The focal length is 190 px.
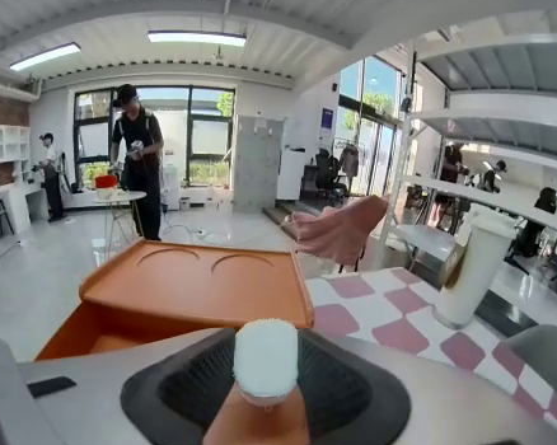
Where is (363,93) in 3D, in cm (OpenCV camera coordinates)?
(242.4, -368.4, 473.9)

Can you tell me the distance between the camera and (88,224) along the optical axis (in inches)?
96.79

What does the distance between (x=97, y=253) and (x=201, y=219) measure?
1765 mm

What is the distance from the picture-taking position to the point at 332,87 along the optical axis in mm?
4185

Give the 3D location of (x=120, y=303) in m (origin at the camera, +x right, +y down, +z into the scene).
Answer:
(-0.156, 0.078, 0.144)

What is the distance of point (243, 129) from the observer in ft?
11.437

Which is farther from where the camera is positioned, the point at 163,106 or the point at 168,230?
the point at 163,106

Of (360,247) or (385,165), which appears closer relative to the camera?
(360,247)

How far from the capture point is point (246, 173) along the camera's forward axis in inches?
148.74

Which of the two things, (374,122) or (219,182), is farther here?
(374,122)

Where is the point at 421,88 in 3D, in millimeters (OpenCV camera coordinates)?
(4946, -4662, 5086)

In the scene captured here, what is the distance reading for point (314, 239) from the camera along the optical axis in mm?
1581

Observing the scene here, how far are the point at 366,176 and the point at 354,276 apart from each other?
6023 millimetres

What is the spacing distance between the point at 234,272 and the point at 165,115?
462.7 centimetres

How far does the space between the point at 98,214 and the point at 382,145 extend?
7598mm

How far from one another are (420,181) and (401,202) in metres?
5.400

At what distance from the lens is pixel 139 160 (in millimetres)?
1571

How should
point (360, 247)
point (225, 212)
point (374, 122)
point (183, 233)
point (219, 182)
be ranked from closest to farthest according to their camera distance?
point (360, 247)
point (183, 233)
point (225, 212)
point (219, 182)
point (374, 122)

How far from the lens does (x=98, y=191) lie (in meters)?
1.253

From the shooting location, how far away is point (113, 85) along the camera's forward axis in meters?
2.770

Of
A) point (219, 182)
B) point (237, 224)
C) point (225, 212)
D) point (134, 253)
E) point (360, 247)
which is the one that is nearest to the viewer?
point (134, 253)

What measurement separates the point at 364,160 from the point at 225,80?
4.271m

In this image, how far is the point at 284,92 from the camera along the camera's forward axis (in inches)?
153.98
